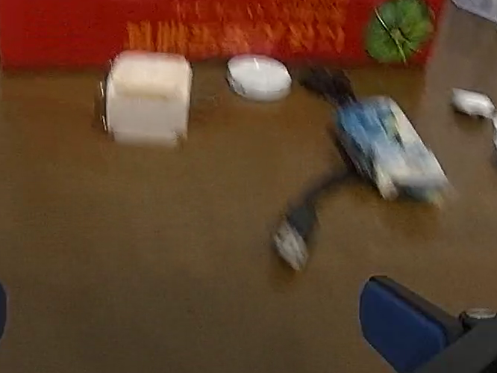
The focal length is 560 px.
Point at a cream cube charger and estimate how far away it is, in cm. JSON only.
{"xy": [150, 100], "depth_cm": 28.7}
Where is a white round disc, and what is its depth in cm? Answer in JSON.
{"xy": [260, 78], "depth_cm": 35.3}
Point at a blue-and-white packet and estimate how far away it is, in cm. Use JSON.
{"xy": [390, 146], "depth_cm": 27.7}
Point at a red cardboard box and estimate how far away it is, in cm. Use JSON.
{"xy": [217, 18], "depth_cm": 35.8}
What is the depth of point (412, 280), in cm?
22.2
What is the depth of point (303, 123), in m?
0.327
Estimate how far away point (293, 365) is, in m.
0.185
